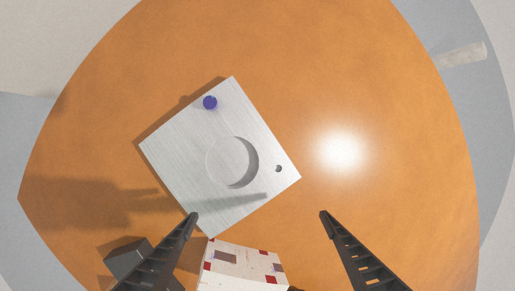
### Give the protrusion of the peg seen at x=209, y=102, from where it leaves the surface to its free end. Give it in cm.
1.4

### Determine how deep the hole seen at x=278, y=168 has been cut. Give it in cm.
0.5

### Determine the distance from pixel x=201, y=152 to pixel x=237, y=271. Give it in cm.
10.6

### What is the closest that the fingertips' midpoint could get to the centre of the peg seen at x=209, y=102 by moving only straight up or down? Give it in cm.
8.8

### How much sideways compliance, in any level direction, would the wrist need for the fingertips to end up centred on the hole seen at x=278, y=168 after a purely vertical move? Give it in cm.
3.4

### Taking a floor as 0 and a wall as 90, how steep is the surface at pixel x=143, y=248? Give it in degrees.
90

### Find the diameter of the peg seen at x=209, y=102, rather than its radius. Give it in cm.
1.1

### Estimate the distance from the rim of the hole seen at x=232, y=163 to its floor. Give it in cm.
1.0

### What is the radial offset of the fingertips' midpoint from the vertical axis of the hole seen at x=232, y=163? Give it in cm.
3.6

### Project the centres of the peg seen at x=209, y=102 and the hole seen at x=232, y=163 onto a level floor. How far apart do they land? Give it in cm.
5.2

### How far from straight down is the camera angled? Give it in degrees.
8

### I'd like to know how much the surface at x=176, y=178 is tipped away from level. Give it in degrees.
0

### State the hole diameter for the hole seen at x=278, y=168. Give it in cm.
0.7

